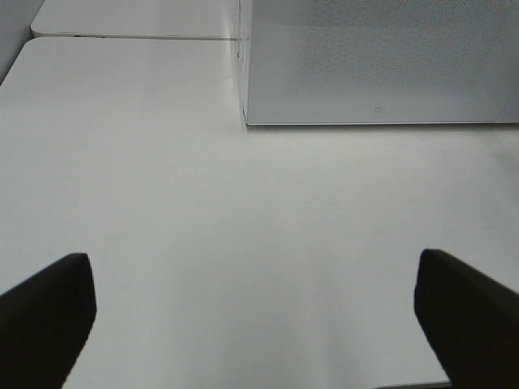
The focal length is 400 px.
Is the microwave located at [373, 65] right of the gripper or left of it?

Right

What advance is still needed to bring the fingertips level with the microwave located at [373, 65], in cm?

38.7 centimeters

